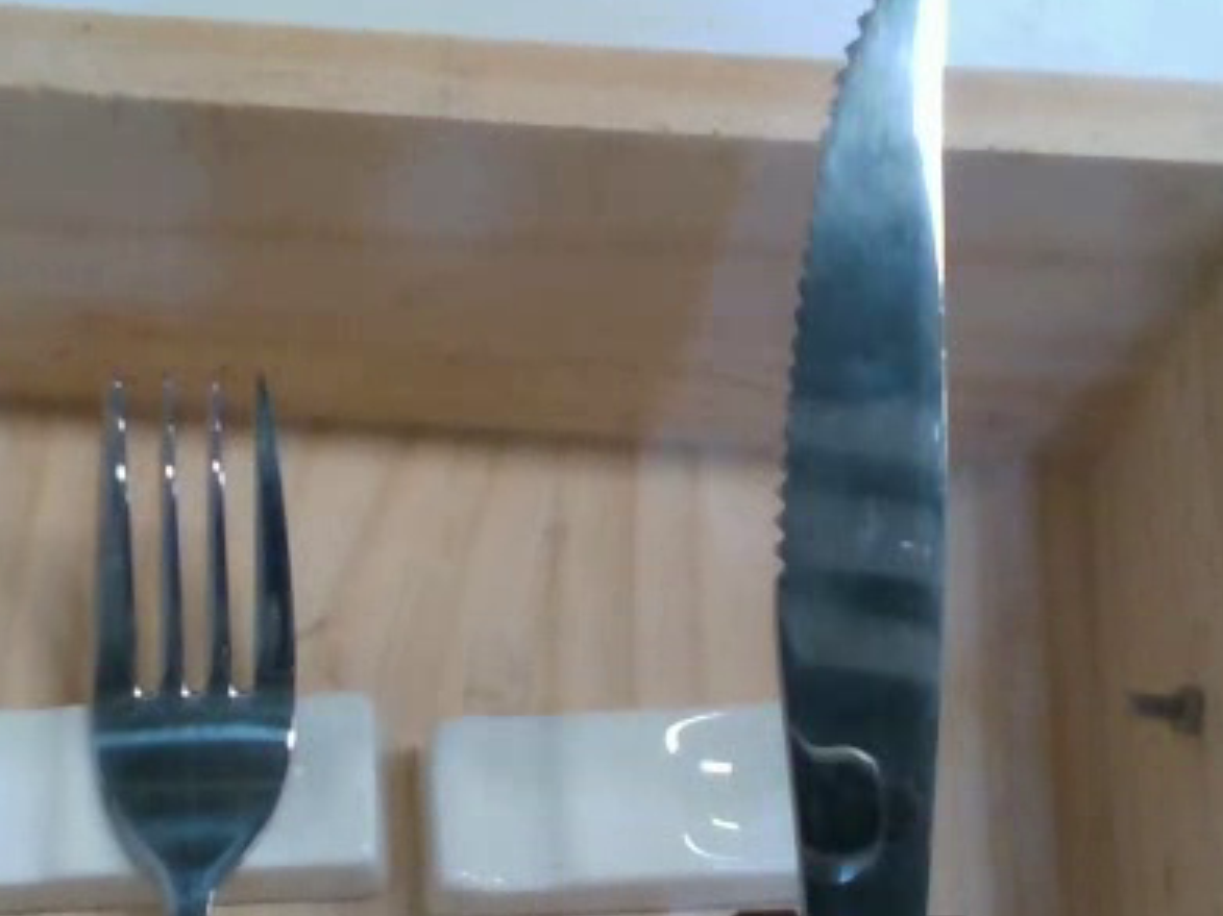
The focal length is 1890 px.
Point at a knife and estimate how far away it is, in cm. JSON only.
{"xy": [864, 564], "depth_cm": 16.4}
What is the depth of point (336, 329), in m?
0.335
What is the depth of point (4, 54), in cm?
28.6
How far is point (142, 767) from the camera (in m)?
0.312
